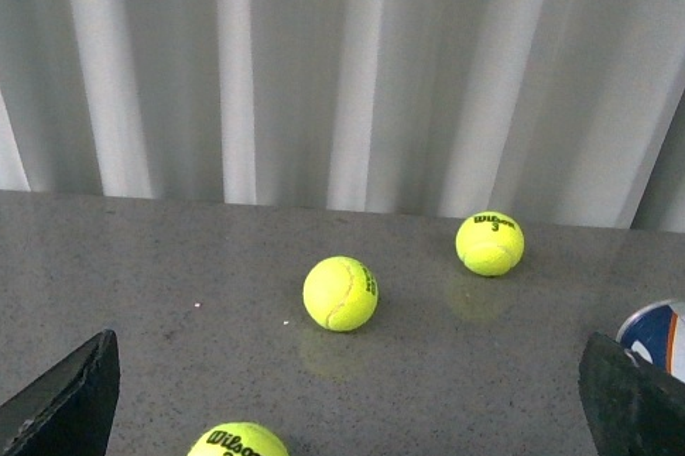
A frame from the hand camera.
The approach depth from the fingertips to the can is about 23 centimeters.
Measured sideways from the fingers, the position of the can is 26 centimeters to the right.
